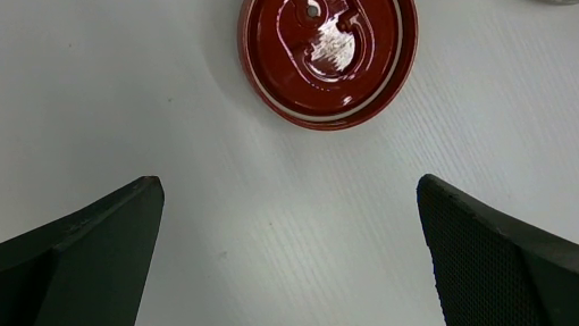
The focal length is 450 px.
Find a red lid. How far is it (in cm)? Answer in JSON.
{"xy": [328, 22], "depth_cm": 27.8}
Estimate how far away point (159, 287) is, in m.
0.287
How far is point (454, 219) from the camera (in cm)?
11.6
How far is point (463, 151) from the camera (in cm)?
31.8
